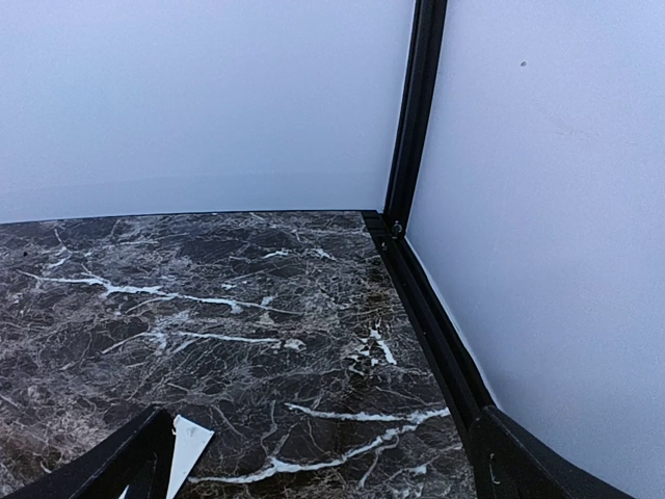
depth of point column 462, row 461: 8 inches.
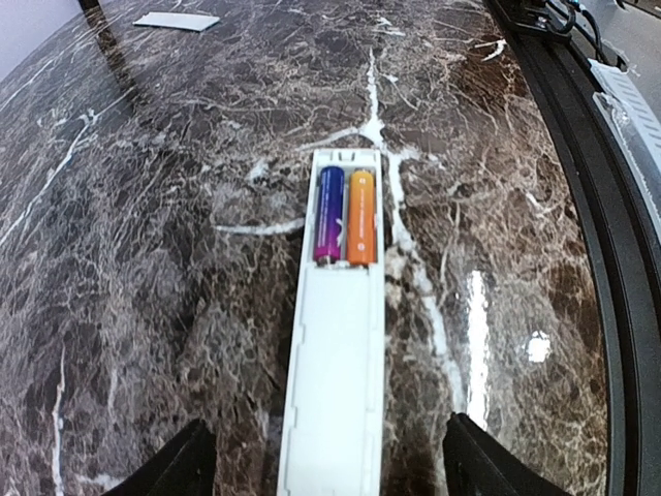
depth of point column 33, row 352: 5 inches.
